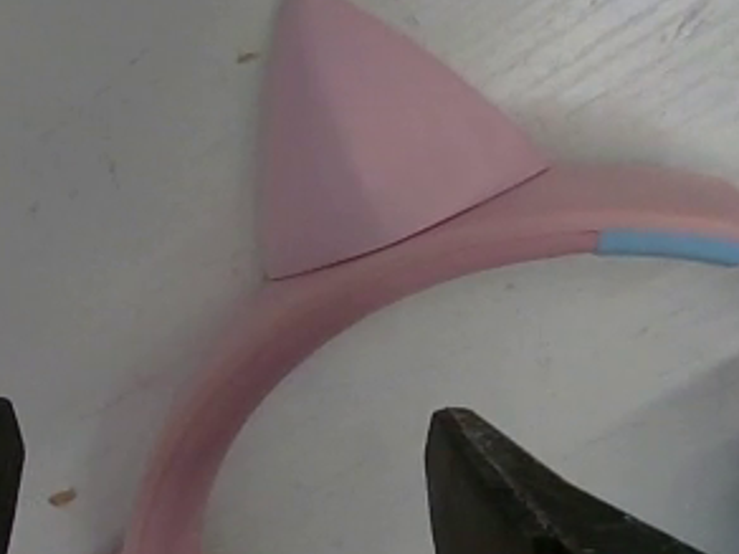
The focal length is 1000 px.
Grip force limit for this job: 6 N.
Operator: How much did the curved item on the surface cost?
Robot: The photo can't tell us its price.
Operator: For this image, determine the depth of the pink headband located at [223, 438].
Robot: 198 mm.
Operator: The spot at pixel [702, 18] closer than 80 mm to the lens?
Robot: Nope.
Operator: Find the depth of the spot at pixel [226, 84].
Robot: 178 mm.
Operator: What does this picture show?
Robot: A curved pink band with a pointed, ear-like piece and a light blue strip on its inner side lies on a pale, scuffed surface, with dark gripper tips at the bottom edge.
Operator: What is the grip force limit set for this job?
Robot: 6 N
